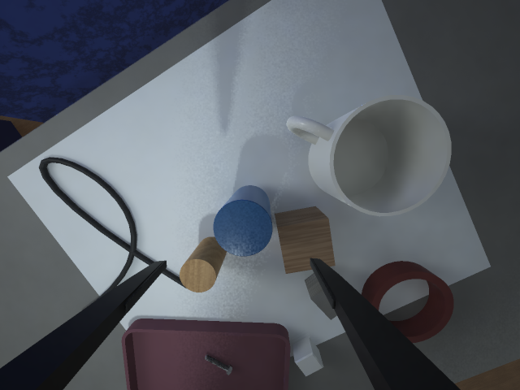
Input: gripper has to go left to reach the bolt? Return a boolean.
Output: true
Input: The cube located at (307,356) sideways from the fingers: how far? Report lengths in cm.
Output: right 7.2 centimeters
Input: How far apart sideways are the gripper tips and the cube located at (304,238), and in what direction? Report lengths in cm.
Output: right 5.6 centimeters
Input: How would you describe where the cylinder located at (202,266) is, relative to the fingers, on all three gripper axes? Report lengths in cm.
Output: left 4.2 centimeters, down 4.2 centimeters and forward 7.2 centimeters
